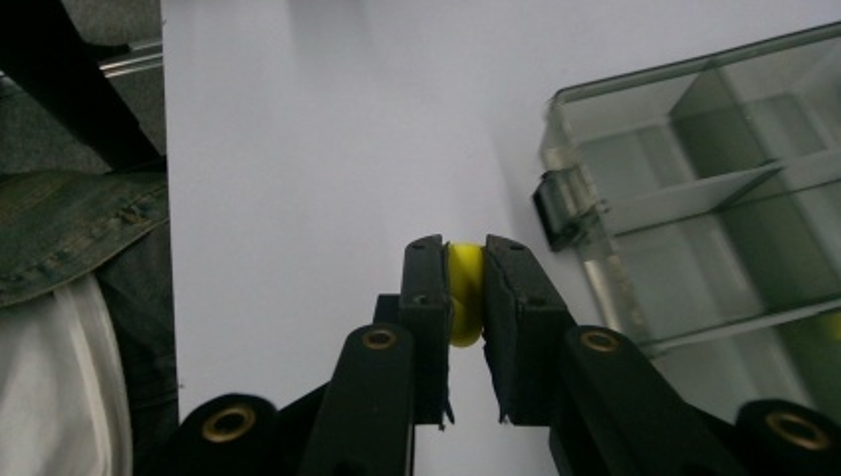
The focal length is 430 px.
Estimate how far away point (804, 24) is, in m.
0.213
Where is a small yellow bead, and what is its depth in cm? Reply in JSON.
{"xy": [465, 294], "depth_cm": 9.0}
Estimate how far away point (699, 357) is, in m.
0.167
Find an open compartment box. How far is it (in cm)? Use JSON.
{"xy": [695, 189], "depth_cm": 15.0}
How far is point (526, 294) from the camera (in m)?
0.073
